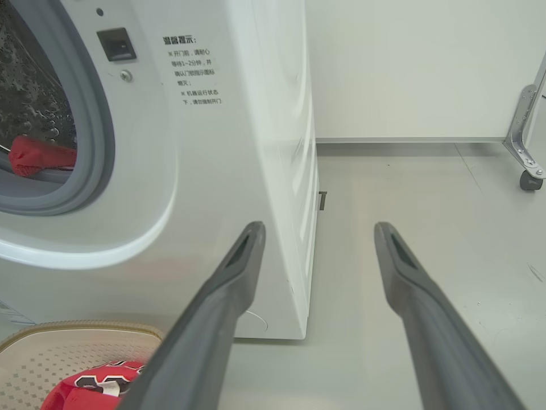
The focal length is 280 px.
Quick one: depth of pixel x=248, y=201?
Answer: 0.252 m.
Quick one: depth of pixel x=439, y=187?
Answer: 0.698 m.
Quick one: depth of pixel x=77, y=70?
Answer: 0.214 m.
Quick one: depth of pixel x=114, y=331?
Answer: 0.392 m.
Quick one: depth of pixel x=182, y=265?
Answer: 0.334 m.
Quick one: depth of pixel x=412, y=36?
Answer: 0.597 m.
